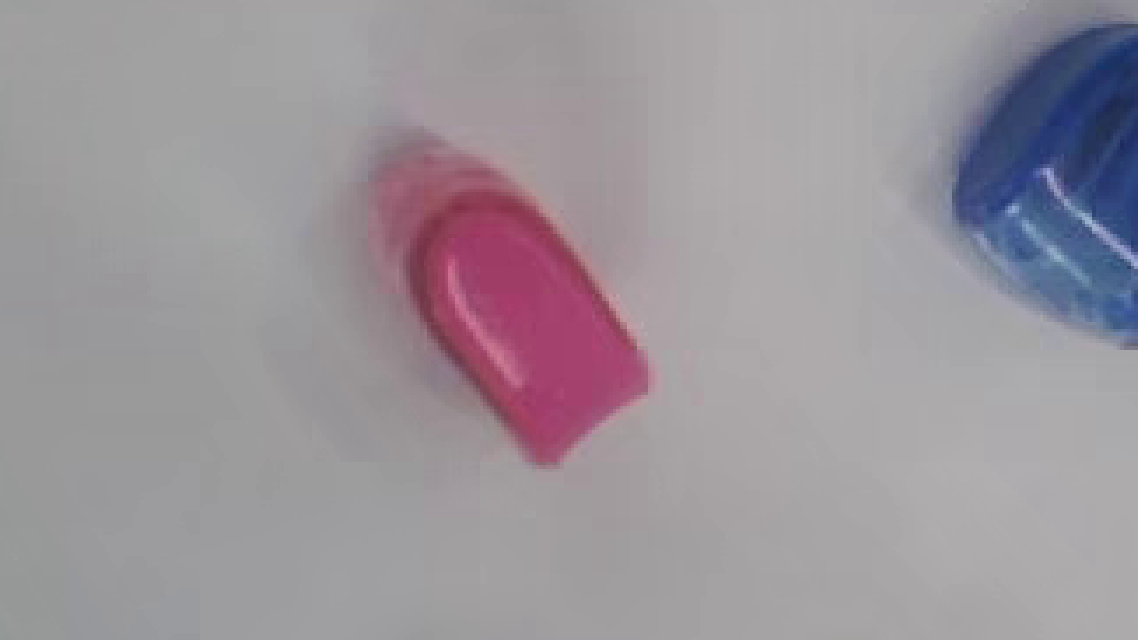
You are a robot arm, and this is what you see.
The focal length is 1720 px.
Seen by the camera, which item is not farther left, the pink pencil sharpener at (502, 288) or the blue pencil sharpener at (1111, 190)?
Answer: the blue pencil sharpener
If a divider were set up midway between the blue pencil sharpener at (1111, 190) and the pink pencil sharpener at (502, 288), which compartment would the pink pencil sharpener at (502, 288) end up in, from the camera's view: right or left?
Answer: left
